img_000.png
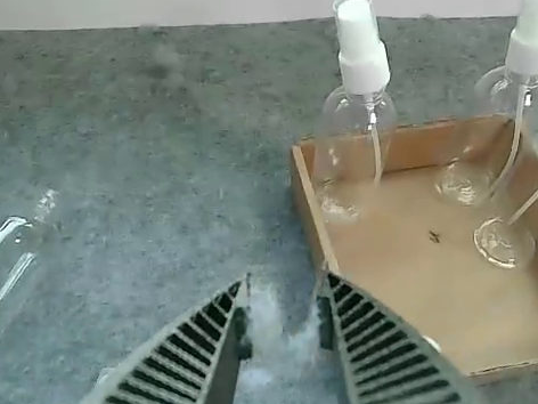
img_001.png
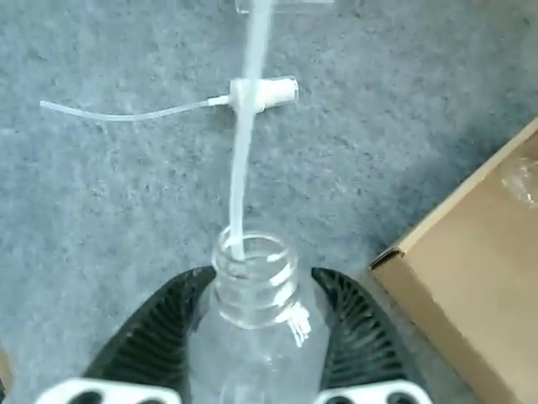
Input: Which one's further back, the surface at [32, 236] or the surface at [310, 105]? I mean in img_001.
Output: The surface at [310, 105].
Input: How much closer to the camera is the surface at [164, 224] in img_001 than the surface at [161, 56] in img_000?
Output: 18.3 centimeters.
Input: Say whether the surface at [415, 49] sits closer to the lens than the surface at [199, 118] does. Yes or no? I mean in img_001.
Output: No.
